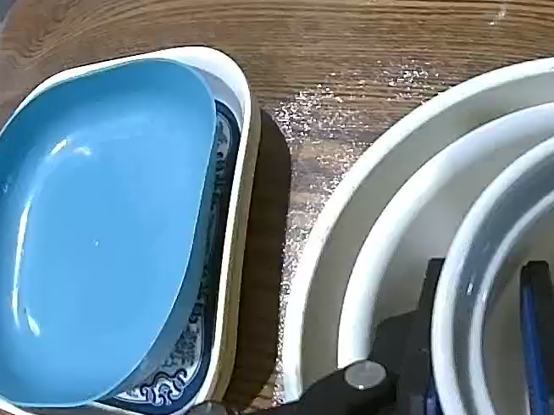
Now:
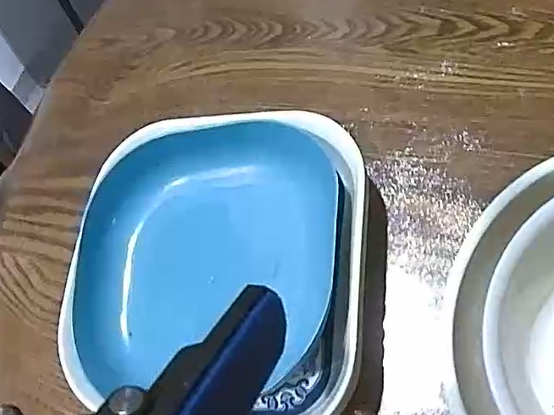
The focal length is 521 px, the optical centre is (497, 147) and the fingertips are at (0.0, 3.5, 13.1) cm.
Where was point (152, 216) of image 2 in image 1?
[45, 177]
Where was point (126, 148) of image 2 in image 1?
[25, 104]
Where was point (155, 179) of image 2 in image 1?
[49, 135]
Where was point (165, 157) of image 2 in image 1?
[59, 109]
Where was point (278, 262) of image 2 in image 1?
[160, 224]
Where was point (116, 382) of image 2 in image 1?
[6, 368]
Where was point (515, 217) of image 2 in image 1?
[409, 161]
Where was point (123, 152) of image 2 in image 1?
[21, 109]
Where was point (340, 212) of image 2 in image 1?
[217, 162]
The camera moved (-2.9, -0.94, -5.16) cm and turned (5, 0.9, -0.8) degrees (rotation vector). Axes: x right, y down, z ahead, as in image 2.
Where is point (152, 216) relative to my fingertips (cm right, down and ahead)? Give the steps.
Match in image 1: (45, 177)
Lens distortion: too large to triangulate
Depth ≈ 20.6 cm
Right of the camera ≈ -16.4 cm
Down from the camera ≈ 3.3 cm
From the fingertips = (right, down, depth) - fingertips = (-16.4, 3.3, 20.6) - (0.0, 3.5, 13.1) = (-16.4, -0.2, 7.5) cm
Is that point where the fingertips would close? no
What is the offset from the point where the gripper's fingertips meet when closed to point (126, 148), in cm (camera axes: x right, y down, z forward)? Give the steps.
Match in image 1: (25, 104)
Lens distortion: too large to triangulate
Depth ≈ 20.6 cm
Right of the camera ≈ -18.0 cm
Down from the camera ≈ 0.1 cm
From the fingertips = (right, down, depth) - fingertips = (-18.0, 0.1, 20.6) - (0.0, 3.5, 13.1) = (-18.0, -3.4, 7.5) cm
Is that point where the fingertips would close? no
